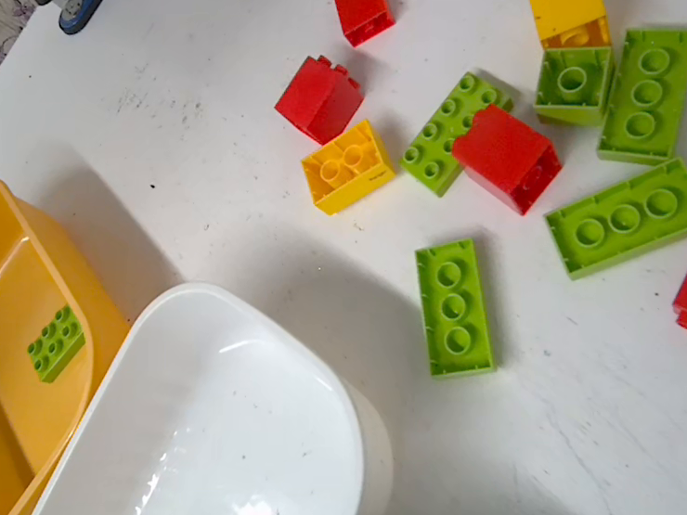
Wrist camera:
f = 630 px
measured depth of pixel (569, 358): 12.1 in.
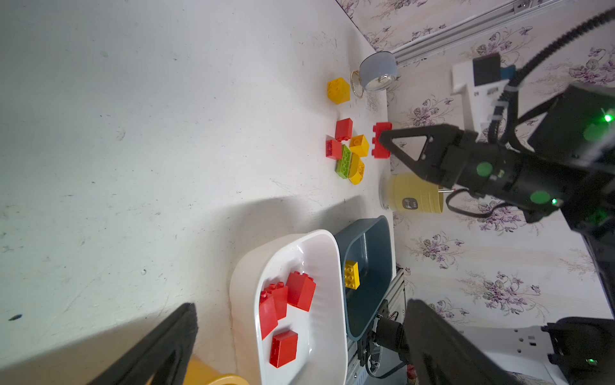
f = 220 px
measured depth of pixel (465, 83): 10.4 in.
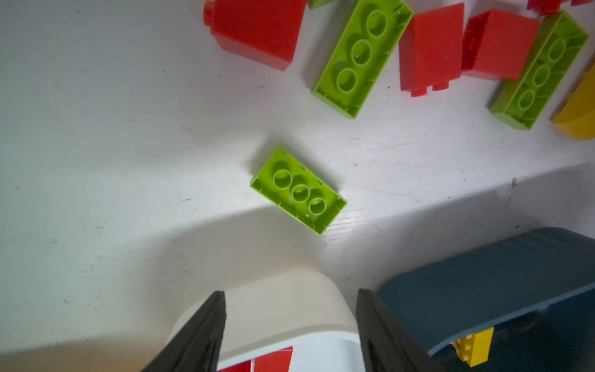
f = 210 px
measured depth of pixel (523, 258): 6.9 in.
